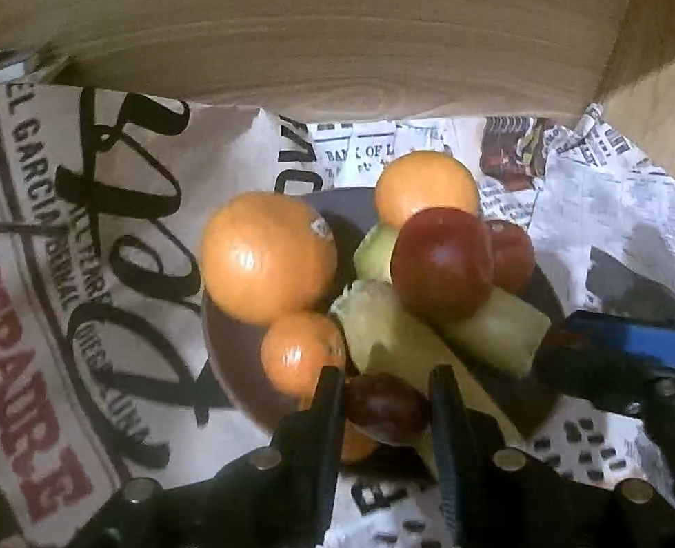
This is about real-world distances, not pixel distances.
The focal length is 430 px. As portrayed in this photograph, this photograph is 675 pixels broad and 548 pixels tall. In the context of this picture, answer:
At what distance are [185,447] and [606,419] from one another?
0.706 ft

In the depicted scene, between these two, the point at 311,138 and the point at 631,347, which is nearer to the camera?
the point at 631,347

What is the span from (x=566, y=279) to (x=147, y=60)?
32.2 centimetres

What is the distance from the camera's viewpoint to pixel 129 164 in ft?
0.635

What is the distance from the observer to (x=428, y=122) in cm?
34.6

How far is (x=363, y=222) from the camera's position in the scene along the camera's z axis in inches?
10.52

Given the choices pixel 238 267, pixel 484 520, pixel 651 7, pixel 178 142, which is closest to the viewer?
pixel 484 520

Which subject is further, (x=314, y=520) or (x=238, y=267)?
(x=238, y=267)

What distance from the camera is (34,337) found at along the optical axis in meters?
0.187

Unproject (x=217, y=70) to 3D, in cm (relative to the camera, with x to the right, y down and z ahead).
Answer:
(-8.6, -13.9, 26.0)

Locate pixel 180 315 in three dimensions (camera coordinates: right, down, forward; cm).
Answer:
(-8.6, 2.2, 21.8)

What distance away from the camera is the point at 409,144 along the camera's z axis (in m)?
0.345

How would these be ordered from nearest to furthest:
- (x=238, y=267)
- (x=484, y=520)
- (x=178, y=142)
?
(x=484, y=520) < (x=238, y=267) < (x=178, y=142)

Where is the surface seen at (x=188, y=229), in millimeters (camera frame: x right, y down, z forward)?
(-91, -27, 246)

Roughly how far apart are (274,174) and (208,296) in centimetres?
11.4

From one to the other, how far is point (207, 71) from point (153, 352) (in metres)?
0.187

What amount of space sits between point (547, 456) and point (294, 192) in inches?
9.19

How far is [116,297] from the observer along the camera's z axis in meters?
0.219

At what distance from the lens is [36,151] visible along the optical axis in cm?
14.7

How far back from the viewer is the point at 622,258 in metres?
0.282

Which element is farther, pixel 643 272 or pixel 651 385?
pixel 643 272

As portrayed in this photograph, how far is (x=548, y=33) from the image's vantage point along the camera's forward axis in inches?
12.28

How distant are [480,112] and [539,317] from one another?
0.252 metres
